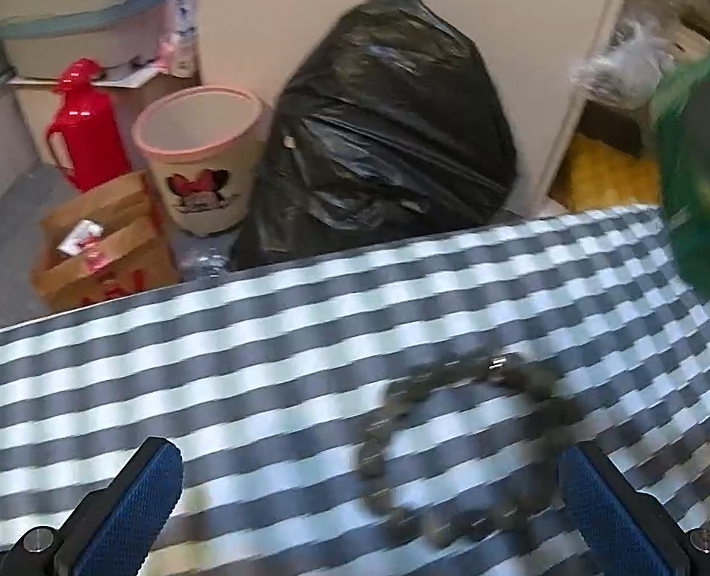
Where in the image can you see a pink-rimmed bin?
[198, 159]

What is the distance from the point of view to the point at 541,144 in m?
0.700

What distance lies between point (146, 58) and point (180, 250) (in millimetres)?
408

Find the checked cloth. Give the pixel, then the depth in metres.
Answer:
(163, 398), 0.153 metres

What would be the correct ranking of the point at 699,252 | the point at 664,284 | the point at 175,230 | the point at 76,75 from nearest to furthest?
the point at 699,252 → the point at 664,284 → the point at 76,75 → the point at 175,230

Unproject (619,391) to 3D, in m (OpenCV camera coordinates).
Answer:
(0.108, 0.041, 0.162)

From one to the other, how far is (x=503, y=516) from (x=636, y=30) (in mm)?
710

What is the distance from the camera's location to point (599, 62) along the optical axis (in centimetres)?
54.9

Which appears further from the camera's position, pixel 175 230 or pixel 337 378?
pixel 175 230

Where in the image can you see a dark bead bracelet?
[462, 450]

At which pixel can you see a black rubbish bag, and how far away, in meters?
[388,137], 0.619 meters

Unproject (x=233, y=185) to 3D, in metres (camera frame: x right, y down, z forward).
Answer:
(-0.216, -0.184, 0.789)

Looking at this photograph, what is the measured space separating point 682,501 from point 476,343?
0.108 m

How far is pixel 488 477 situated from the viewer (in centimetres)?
14.3

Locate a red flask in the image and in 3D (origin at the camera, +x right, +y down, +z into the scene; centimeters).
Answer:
[78,121], at (-49.1, -30.1, 67.5)

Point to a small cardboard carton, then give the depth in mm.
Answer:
[104,248], 549 mm

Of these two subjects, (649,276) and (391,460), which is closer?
(391,460)

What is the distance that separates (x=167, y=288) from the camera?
181mm

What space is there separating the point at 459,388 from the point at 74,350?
0.498 feet

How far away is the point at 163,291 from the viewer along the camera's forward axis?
179 mm

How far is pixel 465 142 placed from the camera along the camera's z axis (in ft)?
1.983

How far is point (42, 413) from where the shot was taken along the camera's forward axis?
14.3cm

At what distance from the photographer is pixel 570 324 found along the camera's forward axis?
7.09 inches
